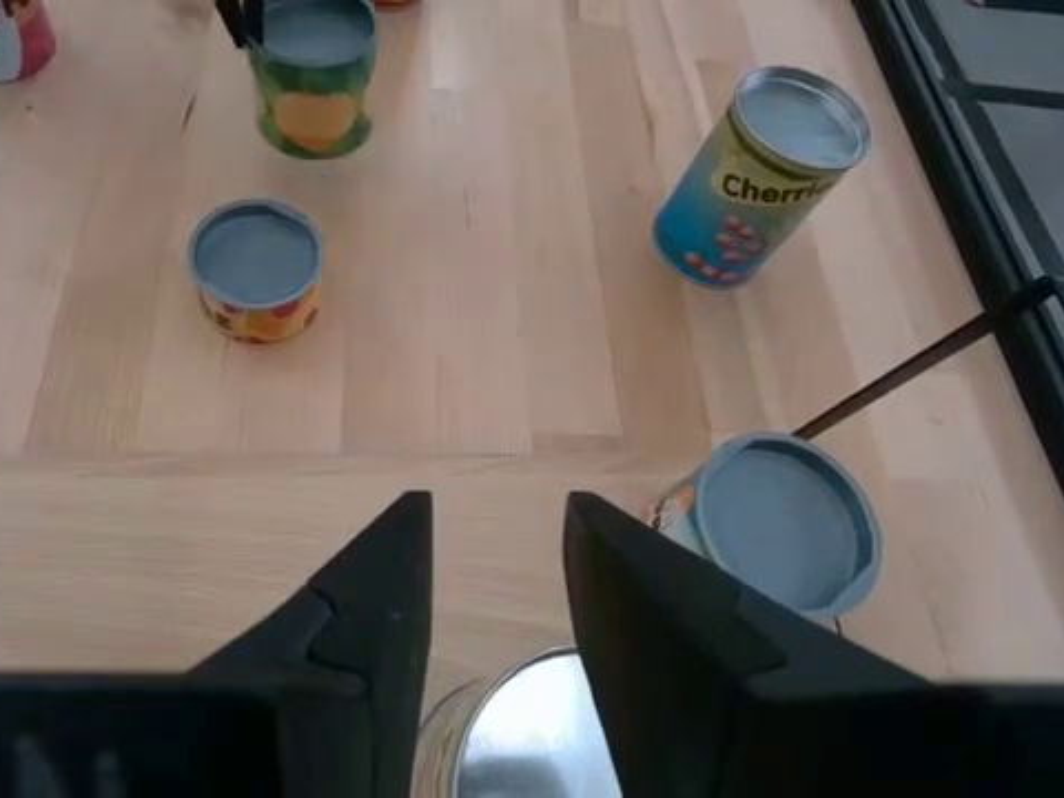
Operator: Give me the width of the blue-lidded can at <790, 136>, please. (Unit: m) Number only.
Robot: 0.063
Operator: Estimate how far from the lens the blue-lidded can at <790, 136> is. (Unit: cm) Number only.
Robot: 33.6
